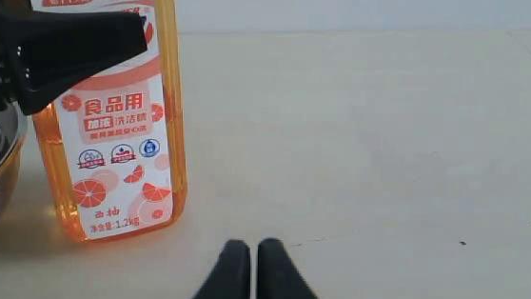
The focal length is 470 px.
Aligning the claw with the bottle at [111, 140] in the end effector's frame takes 8.8 cm to the left and 2.5 cm down.
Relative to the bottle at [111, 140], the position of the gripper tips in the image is lower.
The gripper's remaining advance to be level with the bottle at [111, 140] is 17.2 cm.
